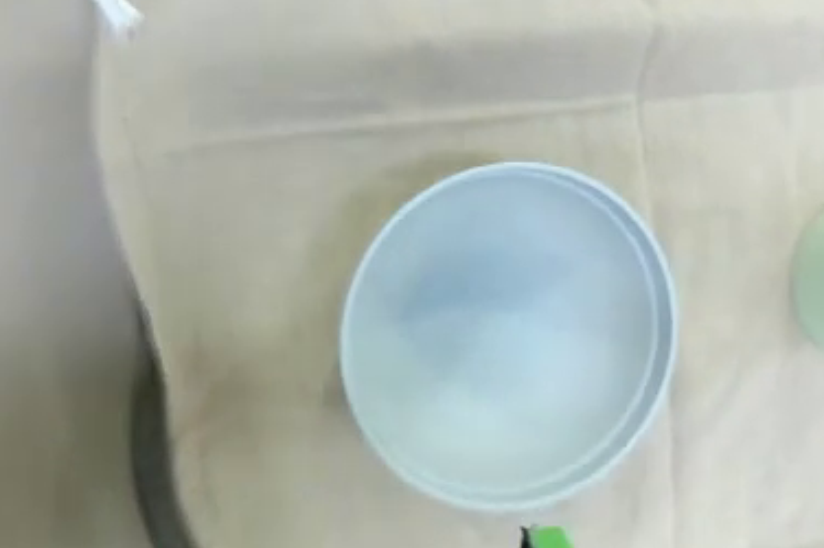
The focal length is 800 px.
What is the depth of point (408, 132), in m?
0.284
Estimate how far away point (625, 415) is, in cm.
27.1
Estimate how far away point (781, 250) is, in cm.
31.9
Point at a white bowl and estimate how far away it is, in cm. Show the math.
Pixel: (509, 321)
Edge pixels: (508, 163), (508, 509)
Apparent size = 509 - 163 = 346 px
Physical size ≈ 12.2 cm
Distance from the camera = focal length × physical size / apparent size = 800 × 12.2 / 346 = 28.2 cm
